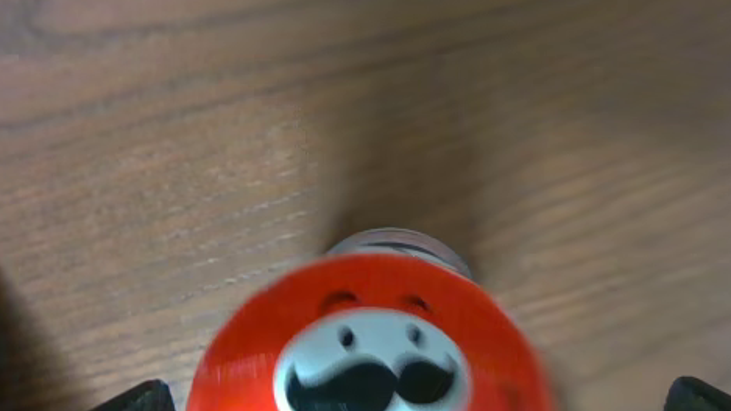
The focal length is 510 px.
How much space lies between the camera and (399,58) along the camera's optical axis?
0.194 metres

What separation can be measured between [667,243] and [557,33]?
91 millimetres

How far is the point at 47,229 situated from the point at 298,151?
102 millimetres

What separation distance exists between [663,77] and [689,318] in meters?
0.094

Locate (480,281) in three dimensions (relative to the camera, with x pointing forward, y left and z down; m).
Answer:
(0.191, -0.045, 0.029)

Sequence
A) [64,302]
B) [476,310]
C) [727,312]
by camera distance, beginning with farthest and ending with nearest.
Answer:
[64,302], [727,312], [476,310]

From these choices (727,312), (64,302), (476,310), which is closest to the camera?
(476,310)

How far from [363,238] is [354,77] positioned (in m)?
0.062

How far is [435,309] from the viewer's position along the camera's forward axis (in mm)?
90

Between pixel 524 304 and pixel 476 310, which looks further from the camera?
pixel 524 304

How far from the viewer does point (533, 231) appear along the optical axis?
189 mm

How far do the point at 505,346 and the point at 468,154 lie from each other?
0.368ft

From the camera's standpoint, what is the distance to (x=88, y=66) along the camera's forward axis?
0.205 metres

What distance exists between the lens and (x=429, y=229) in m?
0.193

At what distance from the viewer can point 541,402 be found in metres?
0.090

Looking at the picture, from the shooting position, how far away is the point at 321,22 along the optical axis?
197 mm

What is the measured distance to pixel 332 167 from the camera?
196mm

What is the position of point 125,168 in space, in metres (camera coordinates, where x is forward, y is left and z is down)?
(0.204, 0.091, -0.014)

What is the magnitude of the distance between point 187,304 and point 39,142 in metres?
0.084

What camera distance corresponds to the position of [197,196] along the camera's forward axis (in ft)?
0.660

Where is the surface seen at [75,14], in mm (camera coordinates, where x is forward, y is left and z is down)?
(205, 109, -72)

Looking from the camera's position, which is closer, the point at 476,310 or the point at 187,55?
the point at 476,310
